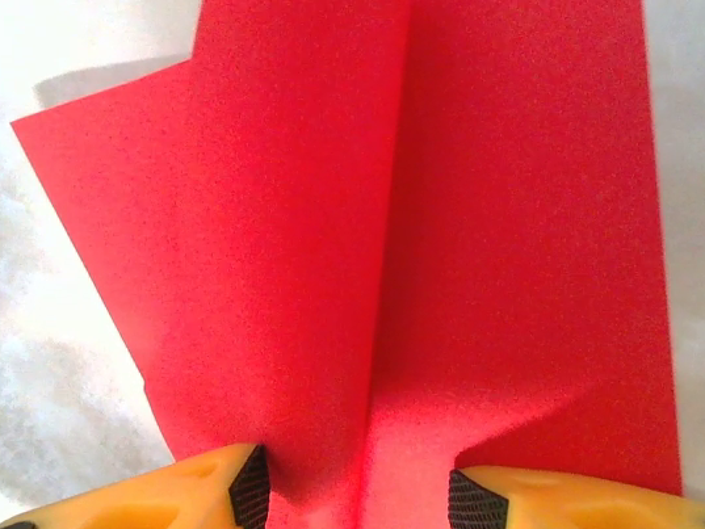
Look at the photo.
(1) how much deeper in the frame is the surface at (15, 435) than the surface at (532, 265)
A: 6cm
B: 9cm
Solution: B
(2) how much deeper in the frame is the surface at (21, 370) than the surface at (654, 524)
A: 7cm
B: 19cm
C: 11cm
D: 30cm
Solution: A
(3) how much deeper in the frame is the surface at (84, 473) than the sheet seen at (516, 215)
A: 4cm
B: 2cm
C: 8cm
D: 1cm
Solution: C
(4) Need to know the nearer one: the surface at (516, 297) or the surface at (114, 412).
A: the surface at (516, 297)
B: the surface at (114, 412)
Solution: A
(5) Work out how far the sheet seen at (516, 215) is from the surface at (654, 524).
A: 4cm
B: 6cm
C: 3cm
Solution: A
